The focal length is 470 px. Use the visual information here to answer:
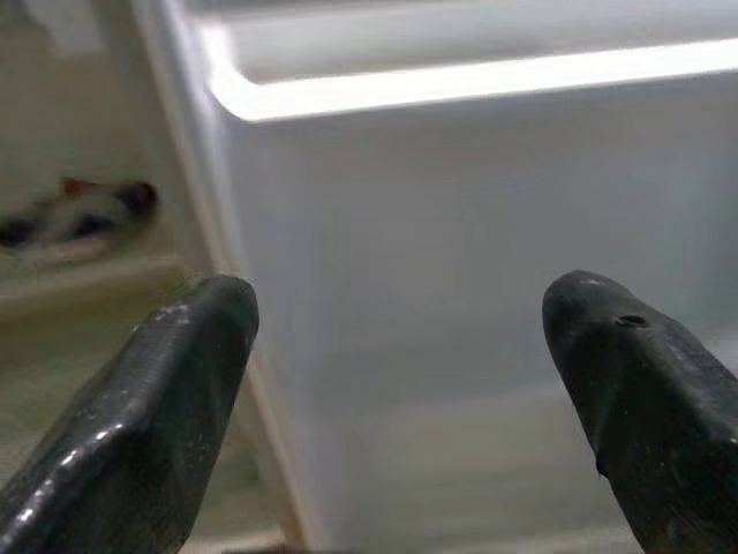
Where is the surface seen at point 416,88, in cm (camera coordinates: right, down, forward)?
(1.9, -7.8, 19.7)

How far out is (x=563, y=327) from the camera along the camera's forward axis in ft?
0.304

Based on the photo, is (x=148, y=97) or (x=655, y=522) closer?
(x=655, y=522)

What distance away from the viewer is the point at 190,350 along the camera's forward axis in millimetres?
68

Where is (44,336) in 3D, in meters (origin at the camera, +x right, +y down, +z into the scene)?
(-0.569, 0.106, 0.814)

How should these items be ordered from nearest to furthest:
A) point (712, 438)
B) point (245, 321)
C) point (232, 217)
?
point (712, 438)
point (245, 321)
point (232, 217)

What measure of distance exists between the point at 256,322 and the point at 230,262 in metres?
0.142

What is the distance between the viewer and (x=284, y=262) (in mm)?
253

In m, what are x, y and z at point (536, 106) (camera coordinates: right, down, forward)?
(0.074, -0.076, 0.210)

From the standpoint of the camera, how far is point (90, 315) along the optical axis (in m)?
0.825

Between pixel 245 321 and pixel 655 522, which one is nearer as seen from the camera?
pixel 655 522

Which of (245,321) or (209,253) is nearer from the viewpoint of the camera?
(245,321)

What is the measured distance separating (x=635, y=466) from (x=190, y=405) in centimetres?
6.6

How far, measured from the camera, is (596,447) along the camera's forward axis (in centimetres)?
8.1

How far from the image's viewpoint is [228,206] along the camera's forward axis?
21.9 centimetres

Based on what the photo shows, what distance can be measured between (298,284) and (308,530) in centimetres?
24.9

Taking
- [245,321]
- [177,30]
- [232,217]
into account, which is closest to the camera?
[245,321]

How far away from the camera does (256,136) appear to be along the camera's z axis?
0.206m

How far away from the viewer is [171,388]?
6.2 centimetres

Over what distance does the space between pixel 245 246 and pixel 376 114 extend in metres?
0.091

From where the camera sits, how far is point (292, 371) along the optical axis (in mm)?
300

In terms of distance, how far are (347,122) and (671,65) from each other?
0.480ft

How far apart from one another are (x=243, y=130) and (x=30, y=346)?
82.3 cm
